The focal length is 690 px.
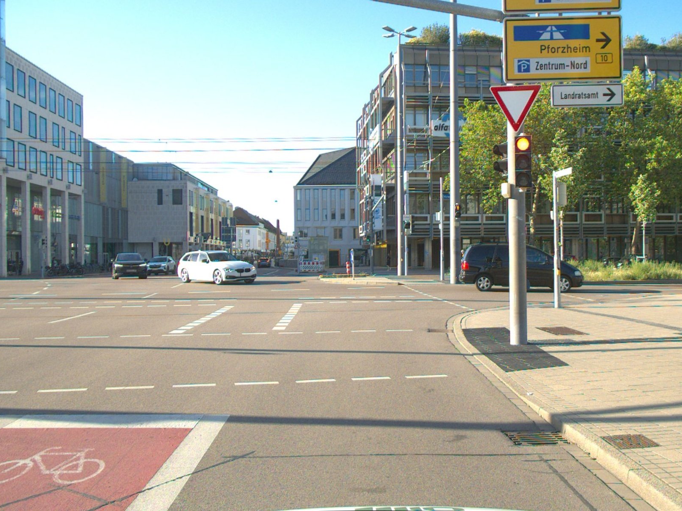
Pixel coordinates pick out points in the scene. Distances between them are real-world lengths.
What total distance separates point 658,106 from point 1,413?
63.3 metres

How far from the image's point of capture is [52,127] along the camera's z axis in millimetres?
78342

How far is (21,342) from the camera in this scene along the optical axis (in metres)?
11.7

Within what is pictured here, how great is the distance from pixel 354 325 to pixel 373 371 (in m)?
5.52

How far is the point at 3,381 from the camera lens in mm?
8229

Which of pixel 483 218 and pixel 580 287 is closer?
pixel 580 287

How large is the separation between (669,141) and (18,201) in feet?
217

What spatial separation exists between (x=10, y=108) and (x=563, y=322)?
67.3 meters

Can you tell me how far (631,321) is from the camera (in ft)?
45.9

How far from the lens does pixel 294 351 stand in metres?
10.6

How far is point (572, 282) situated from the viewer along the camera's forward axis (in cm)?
2490

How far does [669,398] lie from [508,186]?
201 ft

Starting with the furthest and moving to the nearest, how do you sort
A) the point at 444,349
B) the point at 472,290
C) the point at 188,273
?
the point at 188,273, the point at 472,290, the point at 444,349

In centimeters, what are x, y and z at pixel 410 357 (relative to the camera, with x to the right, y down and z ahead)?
(100, 141, 993)

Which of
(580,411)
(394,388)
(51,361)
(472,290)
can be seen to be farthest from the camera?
(472,290)

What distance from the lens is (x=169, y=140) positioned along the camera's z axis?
33654 mm

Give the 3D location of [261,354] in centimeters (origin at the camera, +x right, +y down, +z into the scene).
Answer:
(-118, 139, 1025)

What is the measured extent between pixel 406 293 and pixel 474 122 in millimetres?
39202

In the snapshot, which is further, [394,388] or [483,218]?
[483,218]

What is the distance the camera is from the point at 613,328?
42.3 feet

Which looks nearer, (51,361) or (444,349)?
(51,361)

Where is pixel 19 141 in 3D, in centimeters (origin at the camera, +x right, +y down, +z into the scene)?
(-3208, -1088, 7027)

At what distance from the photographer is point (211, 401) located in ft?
23.7
